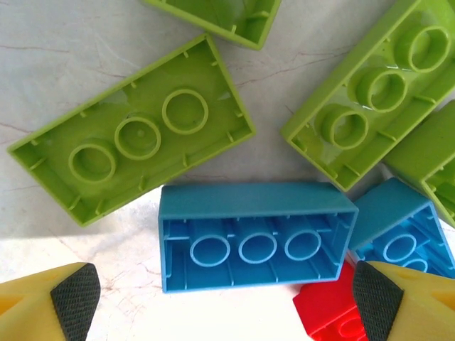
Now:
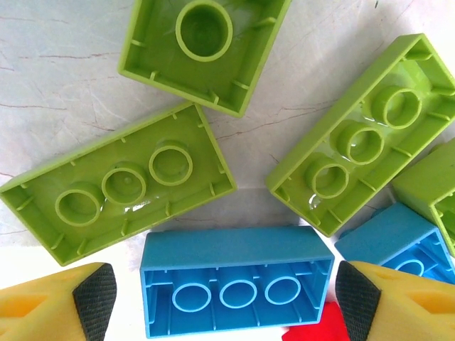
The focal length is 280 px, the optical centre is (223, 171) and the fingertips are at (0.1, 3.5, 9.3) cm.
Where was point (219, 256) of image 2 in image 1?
[239, 206]
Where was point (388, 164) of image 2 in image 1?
[409, 114]
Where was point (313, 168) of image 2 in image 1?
[331, 118]
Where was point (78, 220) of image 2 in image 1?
[94, 178]
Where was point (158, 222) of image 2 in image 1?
[176, 173]
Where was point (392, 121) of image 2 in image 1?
[417, 64]
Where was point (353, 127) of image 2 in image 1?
[375, 72]
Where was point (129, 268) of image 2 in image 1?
[146, 226]
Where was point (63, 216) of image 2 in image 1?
[78, 174]
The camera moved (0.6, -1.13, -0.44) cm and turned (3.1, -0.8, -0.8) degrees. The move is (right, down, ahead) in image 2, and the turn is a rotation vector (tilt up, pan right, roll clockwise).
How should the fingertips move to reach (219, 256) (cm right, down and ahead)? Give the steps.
Match in image 1: (239, 206)
Lens distortion: small
Without the rotation = (239, 206) rotated by (-3.1, 0.8, 0.8) degrees = (242, 222)
Parallax in y = 222 − 256 = -34 px
Pixels from centre = 222 − 171 = 51 px
Depth = (focal length × move down − pixels from centre × move ahead) ÷ parallax = (280 × (-1.13) − 51 × (-0.44)) ÷ (-34) = (-316.4 − (-22.44)) ÷ (-34) = -293.96 ÷ (-34) = 8.6 cm
Right of the camera = (x − centre x) × depth ÷ focal length = (219 − 223) × 8.6 ÷ 280 = -0.1 cm
Down from the camera = (y − centre y) × depth ÷ focal length = (256 − 171) × 8.6 ÷ 280 = 2.6 cm
Offset = (right, down, depth) − fingertips = (-0.1, 2.6, 8.6) − (0.1, 3.5, 9.3) = (-0.2, -0.9, -0.7) cm
Between the fingers? maybe
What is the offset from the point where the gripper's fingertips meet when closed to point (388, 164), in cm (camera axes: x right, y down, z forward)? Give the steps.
Match in image 1: (409, 114)
Lens distortion: small
Without the rotation = (409, 114) rotated by (-3.1, 0.8, 0.8) degrees = (414, 132)
Parallax in y = 132 − 164 = -32 px
Pixels from centre = 132 − 171 = -39 px
Depth = (focal length × move down − pixels from centre × move ahead) ÷ parallax = (280 × (-1.13) − (-39) × (-0.44)) ÷ (-32) = (-316.4 − 17.16) ÷ (-32) = -333.56 ÷ (-32) = 10.4 cm
Right of the camera = (x − centre x) × depth ÷ focal length = (388 − 223) × 10.4 ÷ 280 = 6.1 cm
Down from the camera = (y − centre y) × depth ÷ focal length = (164 − 171) × 10.4 ÷ 280 = -0.3 cm
Offset = (right, down, depth) − fingertips = (6.1, -0.3, 10.4) − (0.1, 3.5, 9.3) = (6.0, -3.8, 1.1) cm
Between the fingers? no
